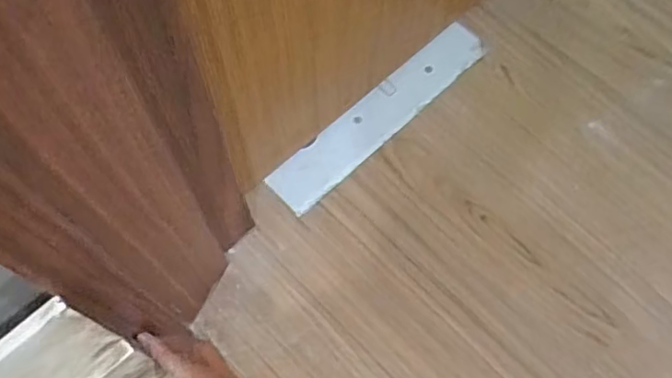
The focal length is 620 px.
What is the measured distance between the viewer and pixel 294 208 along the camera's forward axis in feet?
2.115

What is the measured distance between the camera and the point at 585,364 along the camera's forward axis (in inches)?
23.02

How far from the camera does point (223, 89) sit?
18.10 inches

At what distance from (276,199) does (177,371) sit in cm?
23.7

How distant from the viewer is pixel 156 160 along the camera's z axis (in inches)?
15.07

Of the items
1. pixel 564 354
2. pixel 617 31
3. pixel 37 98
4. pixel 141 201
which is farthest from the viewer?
pixel 617 31

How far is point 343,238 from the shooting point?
0.636m

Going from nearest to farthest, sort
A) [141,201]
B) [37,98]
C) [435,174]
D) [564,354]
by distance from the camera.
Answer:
[37,98] → [141,201] → [564,354] → [435,174]

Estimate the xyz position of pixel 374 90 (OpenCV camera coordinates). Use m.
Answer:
(0.043, -0.111, 0.703)

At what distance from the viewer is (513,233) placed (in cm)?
63.8

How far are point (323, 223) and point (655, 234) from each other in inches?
13.43

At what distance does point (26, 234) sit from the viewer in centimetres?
28.3

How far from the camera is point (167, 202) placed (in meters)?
0.418

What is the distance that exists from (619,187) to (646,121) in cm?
9.0

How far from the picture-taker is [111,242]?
1.200 feet

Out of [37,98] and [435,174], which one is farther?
[435,174]

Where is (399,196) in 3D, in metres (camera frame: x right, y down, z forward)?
(0.066, 0.008, 0.651)

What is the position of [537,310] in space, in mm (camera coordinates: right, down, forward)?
(198, 119, 609)

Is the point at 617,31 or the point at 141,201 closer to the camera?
the point at 141,201

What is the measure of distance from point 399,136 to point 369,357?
237mm

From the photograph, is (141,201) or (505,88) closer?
(141,201)

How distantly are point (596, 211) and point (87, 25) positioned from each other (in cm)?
53.9

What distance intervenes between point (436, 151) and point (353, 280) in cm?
16.9
